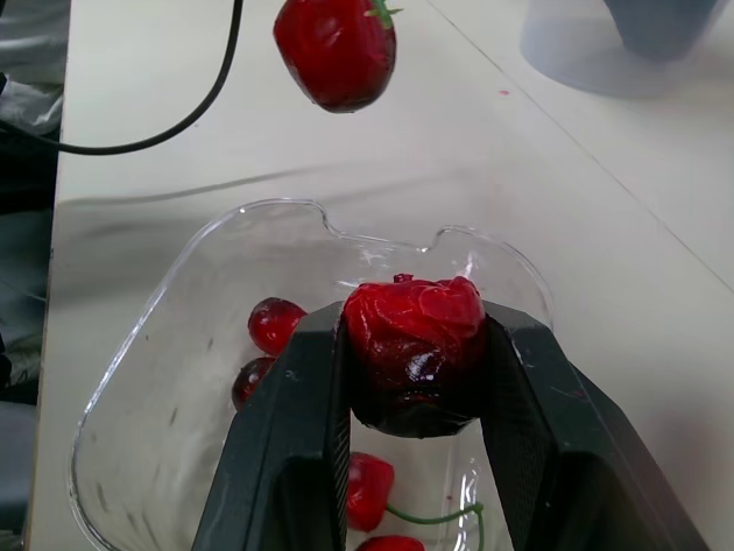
<question>what depth is the point at x=430, y=303 at</question>
<answer>7.9 centimeters</answer>
<question>what depth is the point at x=417, y=368 at</question>
<answer>7.6 centimeters</answer>
<question>what depth is the point at x=46, y=471 at</question>
<answer>20.2 centimeters</answer>
<question>what depth is the point at x=468, y=338 at</question>
<answer>7.7 centimeters</answer>
<question>what depth is the point at x=437, y=171 at</question>
<answer>33.4 centimeters</answer>
<question>what depth is the point at x=498, y=435 at</question>
<answer>7.4 centimeters</answer>
